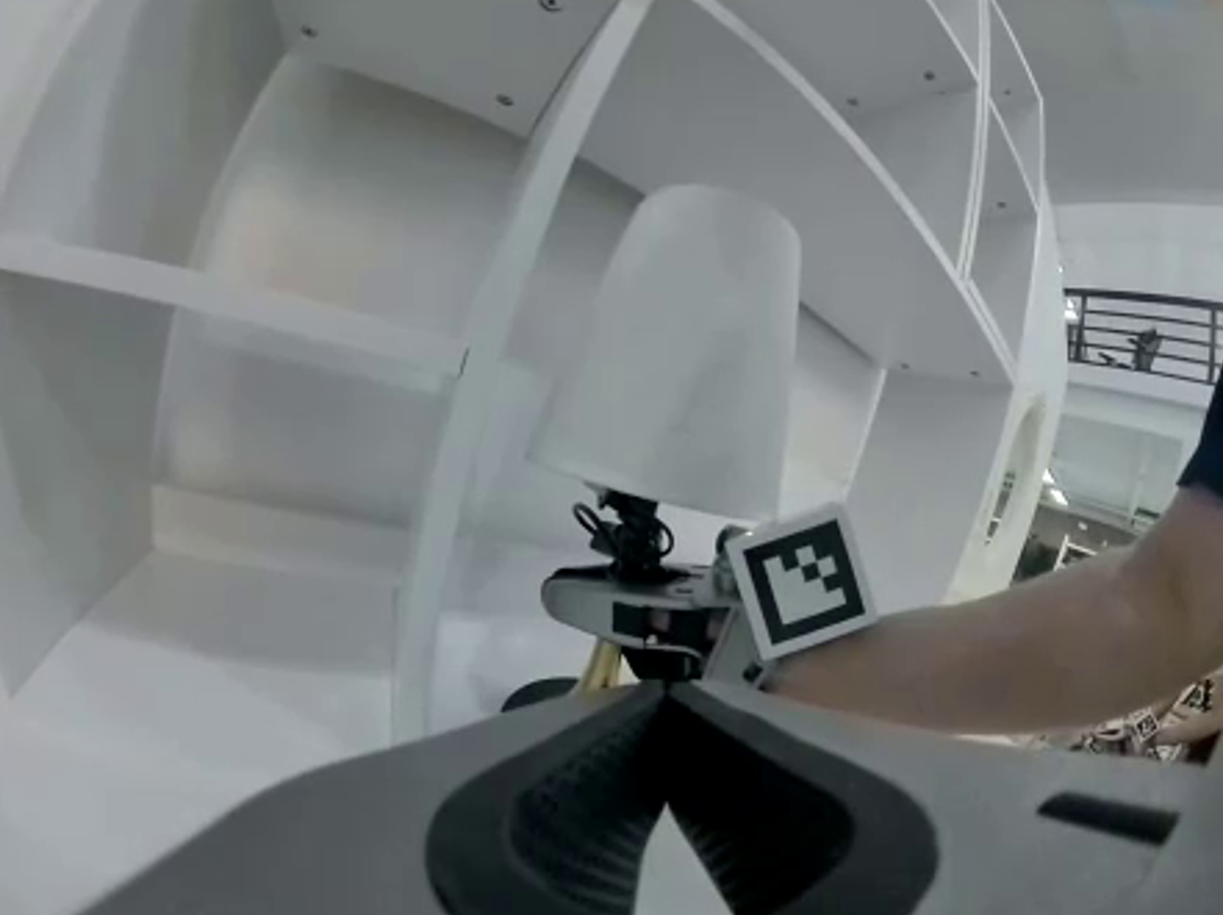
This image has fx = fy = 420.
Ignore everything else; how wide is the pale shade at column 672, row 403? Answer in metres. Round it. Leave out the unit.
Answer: 0.11
